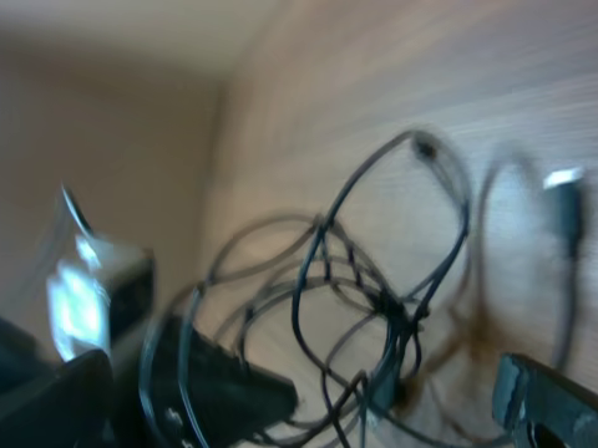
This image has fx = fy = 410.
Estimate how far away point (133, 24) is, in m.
0.74
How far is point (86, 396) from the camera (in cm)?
8.3
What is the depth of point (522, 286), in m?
0.20
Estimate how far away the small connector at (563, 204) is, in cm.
19.6
